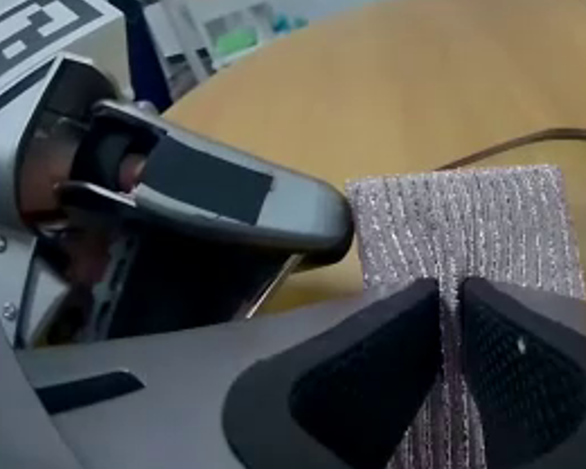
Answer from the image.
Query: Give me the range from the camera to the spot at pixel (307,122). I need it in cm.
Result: 32.5 cm
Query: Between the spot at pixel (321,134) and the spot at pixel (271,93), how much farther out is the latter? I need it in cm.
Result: 8.1 cm
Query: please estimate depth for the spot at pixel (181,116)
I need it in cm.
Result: 43.7 cm
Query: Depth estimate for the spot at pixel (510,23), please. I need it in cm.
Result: 30.4 cm
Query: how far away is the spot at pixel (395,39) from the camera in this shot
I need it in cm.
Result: 37.3 cm
